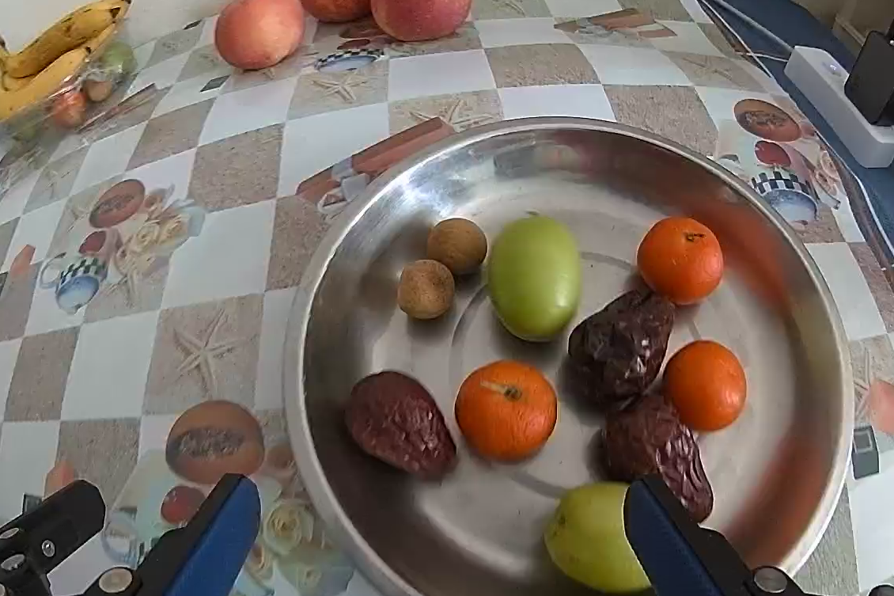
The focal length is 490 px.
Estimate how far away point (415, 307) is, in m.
0.200
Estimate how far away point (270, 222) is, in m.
0.249
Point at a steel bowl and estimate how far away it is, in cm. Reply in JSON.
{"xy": [456, 550], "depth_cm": 16.9}
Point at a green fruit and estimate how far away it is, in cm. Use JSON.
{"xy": [588, 547], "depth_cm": 14.1}
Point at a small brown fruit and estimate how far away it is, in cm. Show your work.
Position in the image: (425, 290)
Endpoints: (425, 260), (425, 319)
Apparent span = 319 - 260 = 59 px
Actual span ≈ 2.5 cm
Depth = focal length × actual span / apparent span = 490 × 2.5 / 59 = 20.8 cm
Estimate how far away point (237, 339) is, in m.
0.222
